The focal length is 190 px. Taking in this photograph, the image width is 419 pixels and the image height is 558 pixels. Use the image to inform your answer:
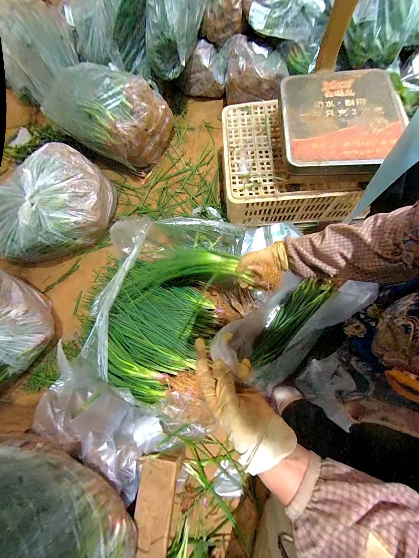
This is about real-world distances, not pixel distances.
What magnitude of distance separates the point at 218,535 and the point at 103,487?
14.27 inches

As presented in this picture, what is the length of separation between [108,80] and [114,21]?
307 millimetres

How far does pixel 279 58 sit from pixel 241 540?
1.61 metres

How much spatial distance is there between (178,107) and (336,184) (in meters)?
0.80

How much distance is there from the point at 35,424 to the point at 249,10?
5.067ft

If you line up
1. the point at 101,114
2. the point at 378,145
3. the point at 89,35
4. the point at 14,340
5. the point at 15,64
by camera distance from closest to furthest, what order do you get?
the point at 378,145 → the point at 14,340 → the point at 101,114 → the point at 89,35 → the point at 15,64

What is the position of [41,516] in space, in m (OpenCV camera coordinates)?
(-0.288, 0.407, 0.334)

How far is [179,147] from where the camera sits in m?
0.88

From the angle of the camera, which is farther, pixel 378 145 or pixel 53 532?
pixel 378 145

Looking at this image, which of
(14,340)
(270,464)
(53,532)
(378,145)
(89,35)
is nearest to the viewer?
(270,464)

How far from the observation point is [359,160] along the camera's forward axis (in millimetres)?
481

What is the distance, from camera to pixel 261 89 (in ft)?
2.53

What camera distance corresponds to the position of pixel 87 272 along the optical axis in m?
0.77

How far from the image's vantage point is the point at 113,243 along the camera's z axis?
733 millimetres

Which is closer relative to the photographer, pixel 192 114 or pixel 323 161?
pixel 323 161

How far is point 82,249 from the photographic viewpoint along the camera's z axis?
0.76 metres

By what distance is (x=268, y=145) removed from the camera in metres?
0.64

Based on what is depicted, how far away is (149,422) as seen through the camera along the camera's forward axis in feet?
1.68

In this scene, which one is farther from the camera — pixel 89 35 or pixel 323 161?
pixel 89 35

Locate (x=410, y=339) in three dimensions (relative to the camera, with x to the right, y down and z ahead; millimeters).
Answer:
(357, 108, 346)

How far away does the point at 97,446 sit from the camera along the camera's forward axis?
1.639 ft

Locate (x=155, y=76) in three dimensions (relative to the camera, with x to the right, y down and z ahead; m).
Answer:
(-0.227, -0.848, 0.815)

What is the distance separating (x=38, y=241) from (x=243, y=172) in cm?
70.3
